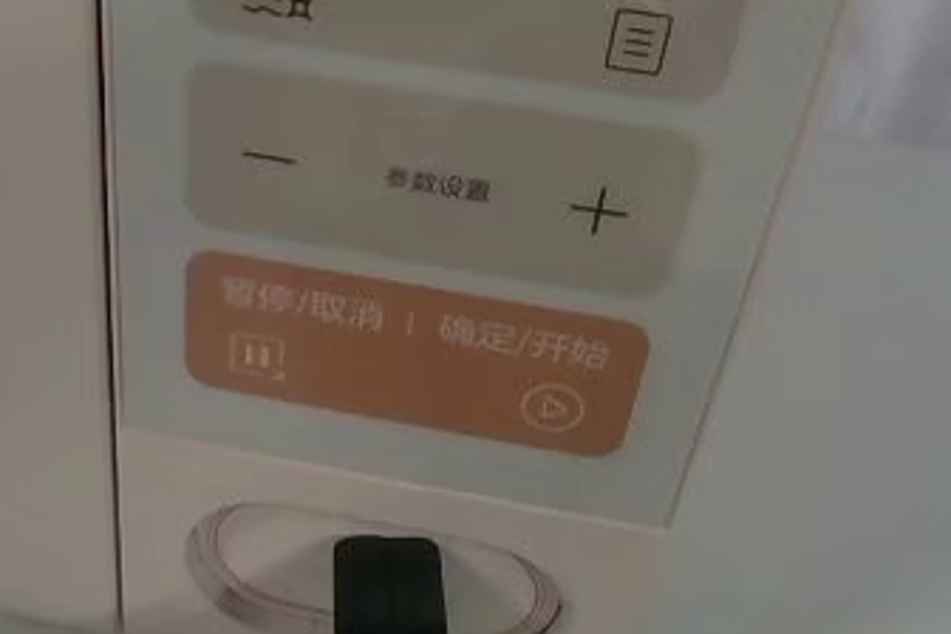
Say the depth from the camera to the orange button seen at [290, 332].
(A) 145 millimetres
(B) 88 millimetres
A
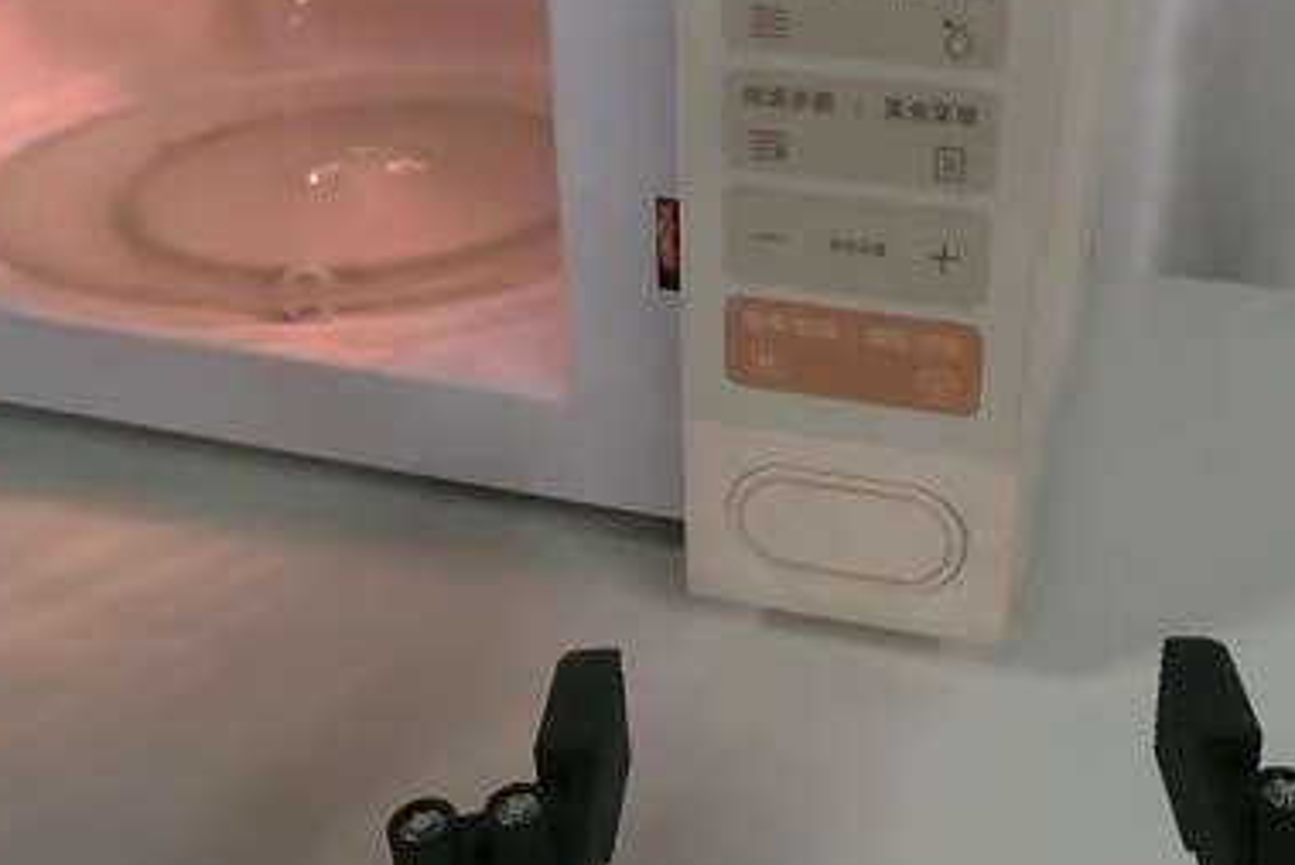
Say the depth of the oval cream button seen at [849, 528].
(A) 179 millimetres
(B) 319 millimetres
B
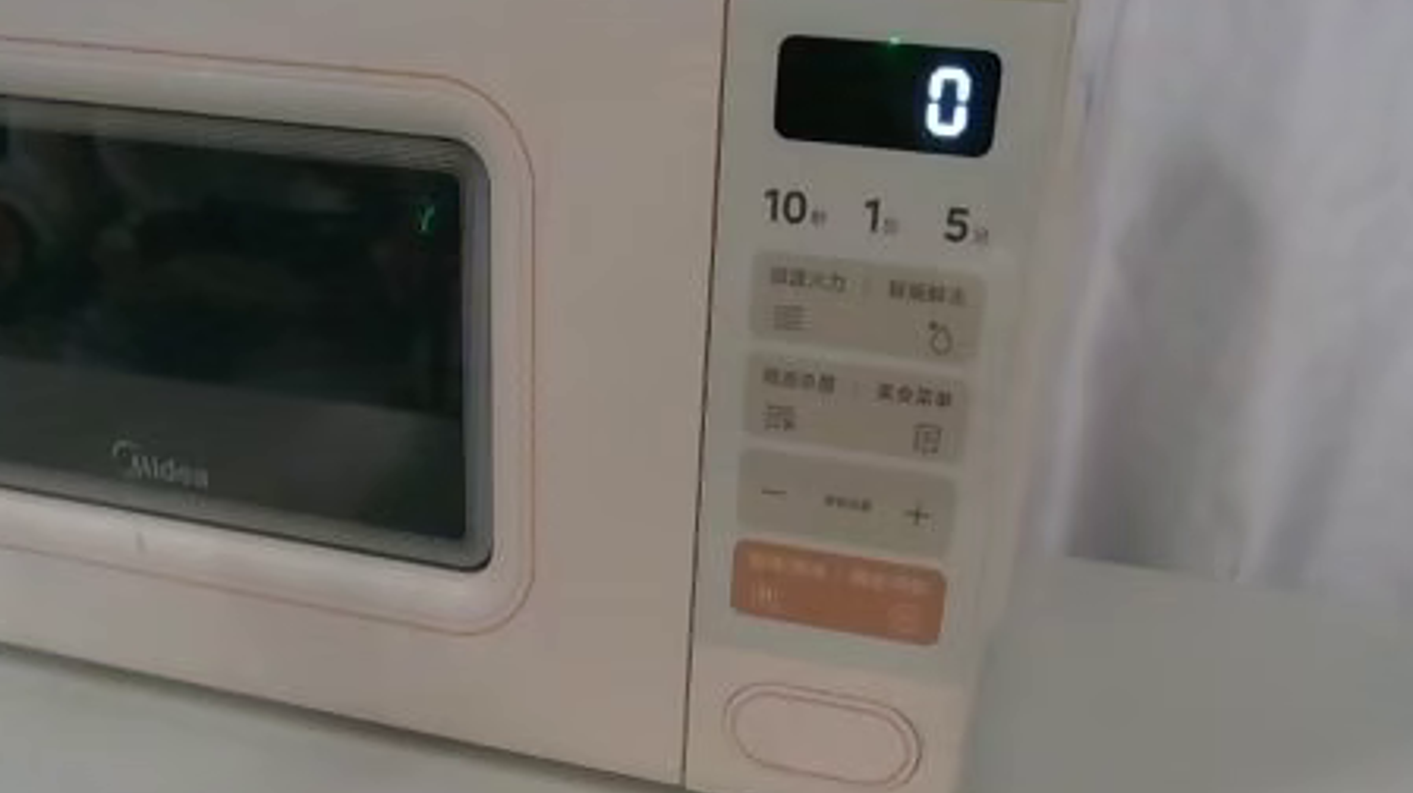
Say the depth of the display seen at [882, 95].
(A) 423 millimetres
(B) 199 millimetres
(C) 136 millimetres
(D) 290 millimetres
D
